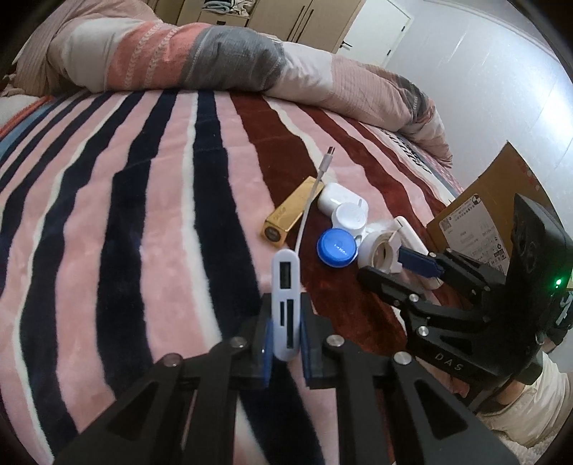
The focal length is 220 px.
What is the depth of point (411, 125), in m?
0.660
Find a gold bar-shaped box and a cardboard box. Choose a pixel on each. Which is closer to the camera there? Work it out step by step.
Gold bar-shaped box: pixel (277, 225), depth ≈ 15.1 cm
Cardboard box: pixel (462, 233), depth ≈ 21.3 cm
Compare the depths: 15.1 < 21.3
Closer: gold bar-shaped box
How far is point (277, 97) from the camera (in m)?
0.407
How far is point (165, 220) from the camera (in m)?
0.136
